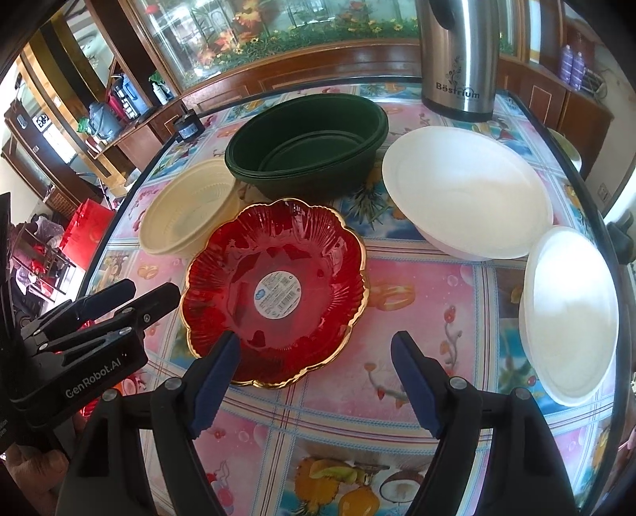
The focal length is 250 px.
### Report the depth value at the point at (x=486, y=346). Report lengths in centimetres. Just the number.
14.2

### If I'm looking through this camera, how far away is the point at (x=404, y=226), in centimetres? Just the number.
20.6

### The point at (x=245, y=140) closer than 10cm to the lens? Reply YES or NO.
NO

### Give me the depth of the point at (x=196, y=368). Report lengths in centimetres. Just the number.
8.1

### Find which of the point at (x=144, y=235) and the point at (x=180, y=401) lies farther from the camera.
point at (x=144, y=235)

### Can you tell how far the point at (x=330, y=476) is from the camera, in centimetres? Just the number.
12.7

